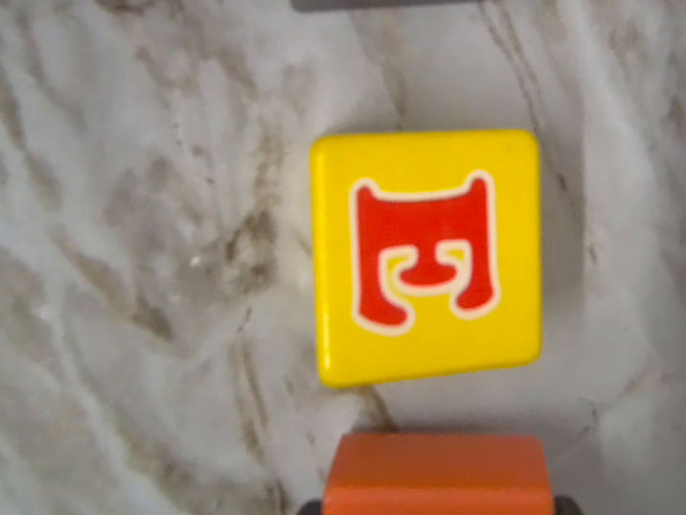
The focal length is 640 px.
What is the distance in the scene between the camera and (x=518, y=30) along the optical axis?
0.095m

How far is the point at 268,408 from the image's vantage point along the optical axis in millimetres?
103

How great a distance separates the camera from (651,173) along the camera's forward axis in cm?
10.0

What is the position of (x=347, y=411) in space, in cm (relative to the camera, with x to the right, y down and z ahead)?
(0.2, 2.1, 10.4)

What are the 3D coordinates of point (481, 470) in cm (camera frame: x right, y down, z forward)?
(1.9, 2.6, 8.7)

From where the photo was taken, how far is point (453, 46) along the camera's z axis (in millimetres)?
95

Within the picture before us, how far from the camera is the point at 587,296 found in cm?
10.3

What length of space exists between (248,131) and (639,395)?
0.075 meters

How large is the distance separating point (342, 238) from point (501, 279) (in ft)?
0.069

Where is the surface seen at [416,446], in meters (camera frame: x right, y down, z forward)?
(0.011, 0.024, 0.092)

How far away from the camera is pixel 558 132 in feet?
0.320

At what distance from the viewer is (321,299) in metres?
0.081

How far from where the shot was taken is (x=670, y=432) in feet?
0.353

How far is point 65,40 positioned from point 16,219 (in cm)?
2.4

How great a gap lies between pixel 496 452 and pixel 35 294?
67mm

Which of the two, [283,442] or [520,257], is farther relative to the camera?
[283,442]

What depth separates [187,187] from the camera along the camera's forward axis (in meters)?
0.096

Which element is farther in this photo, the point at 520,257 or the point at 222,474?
the point at 222,474
